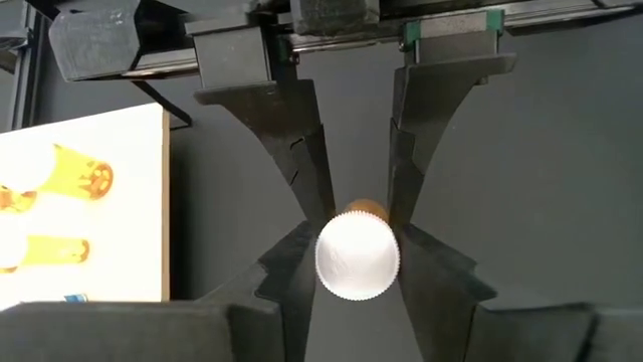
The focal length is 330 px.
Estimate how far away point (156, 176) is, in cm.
29.9
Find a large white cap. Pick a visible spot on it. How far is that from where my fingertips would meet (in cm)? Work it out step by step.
Where the fingertips would meet: at (354, 241), depth ≈ 11.0 cm
Large white cap: at (356, 250), depth ≈ 10.2 cm
Forward = object depth - fingertip depth = 10.2 - 11.0 = -0.8 cm
Right of the fingertips ≈ 0.0 cm
Down from the fingertips ≈ 0.2 cm
Straight-line distance = √(forward² + right² + down²) = √((-0.8)² + 0.0² + 0.2²) = 0.8 cm
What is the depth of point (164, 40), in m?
0.110
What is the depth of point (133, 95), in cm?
37.9
